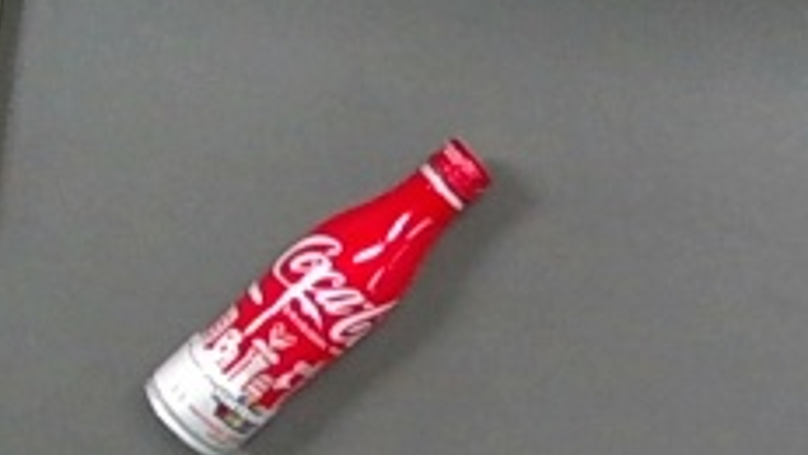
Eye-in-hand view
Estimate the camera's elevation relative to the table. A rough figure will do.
26 in.

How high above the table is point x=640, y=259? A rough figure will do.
0 in.

